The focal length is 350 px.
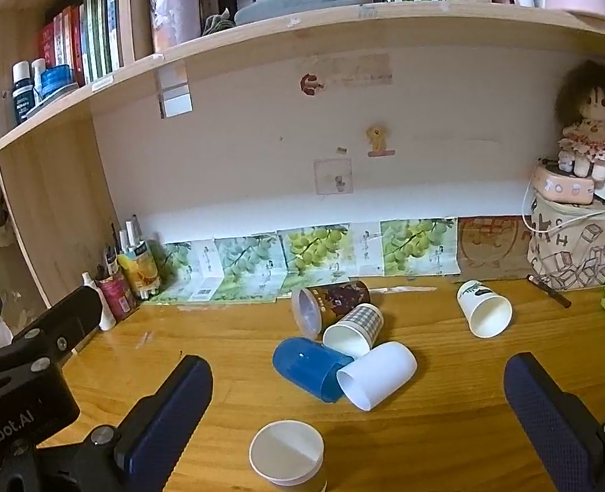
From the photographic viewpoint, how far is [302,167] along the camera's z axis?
66.9 centimetres

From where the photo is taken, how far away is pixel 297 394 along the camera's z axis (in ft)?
1.512

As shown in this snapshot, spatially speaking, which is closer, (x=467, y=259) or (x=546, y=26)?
(x=546, y=26)

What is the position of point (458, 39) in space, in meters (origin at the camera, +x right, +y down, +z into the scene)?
(0.222, -0.319, 0.425)

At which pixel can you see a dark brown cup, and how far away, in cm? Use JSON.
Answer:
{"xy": [332, 300], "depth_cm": 54.3}

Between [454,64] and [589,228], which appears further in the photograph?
[454,64]

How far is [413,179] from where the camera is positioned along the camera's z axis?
0.636 meters

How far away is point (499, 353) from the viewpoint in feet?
1.439

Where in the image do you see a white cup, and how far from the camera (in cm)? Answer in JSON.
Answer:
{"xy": [377, 374], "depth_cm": 40.2}

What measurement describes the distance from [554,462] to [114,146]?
889mm

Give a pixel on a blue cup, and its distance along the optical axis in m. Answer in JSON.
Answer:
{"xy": [307, 369], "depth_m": 0.432}

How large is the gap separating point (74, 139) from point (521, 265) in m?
1.023

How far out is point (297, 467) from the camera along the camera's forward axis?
281 mm

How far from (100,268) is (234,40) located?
0.581 m

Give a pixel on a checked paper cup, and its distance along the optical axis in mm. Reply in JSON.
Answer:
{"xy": [355, 329], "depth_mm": 464}

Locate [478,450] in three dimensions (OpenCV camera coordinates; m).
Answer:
(0.191, 0.235, 0.313)

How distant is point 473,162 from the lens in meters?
0.596

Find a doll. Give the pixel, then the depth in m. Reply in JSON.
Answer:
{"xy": [596, 135], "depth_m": 0.418}

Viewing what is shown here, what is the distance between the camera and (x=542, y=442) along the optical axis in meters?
0.070

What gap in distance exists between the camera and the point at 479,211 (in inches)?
24.95

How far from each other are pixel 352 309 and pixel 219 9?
0.509 meters

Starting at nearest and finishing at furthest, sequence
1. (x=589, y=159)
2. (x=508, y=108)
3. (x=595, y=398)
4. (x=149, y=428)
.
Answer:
(x=149, y=428) → (x=595, y=398) → (x=589, y=159) → (x=508, y=108)
